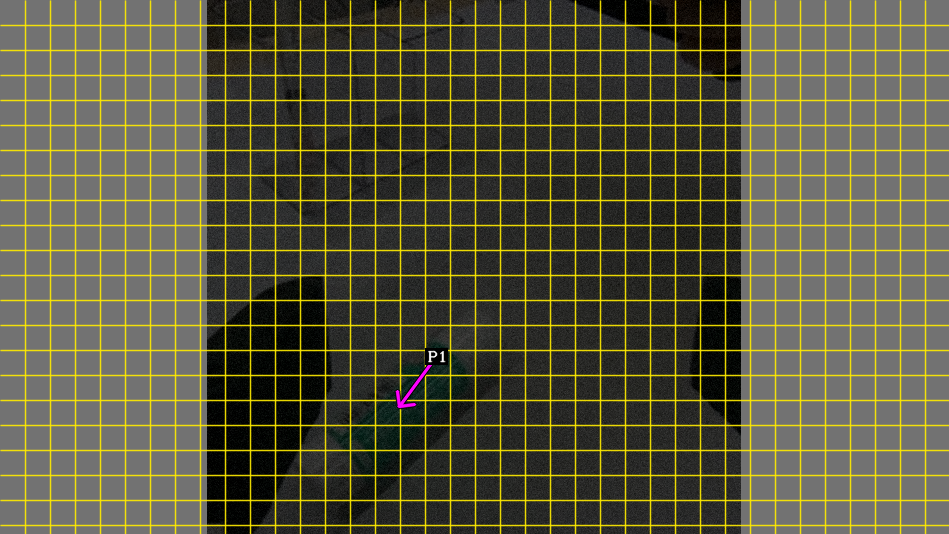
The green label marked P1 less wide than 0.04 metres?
Yes

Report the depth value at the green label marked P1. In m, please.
Approx. 0.184 metres

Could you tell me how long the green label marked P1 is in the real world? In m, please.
Approx. 0.053 metres

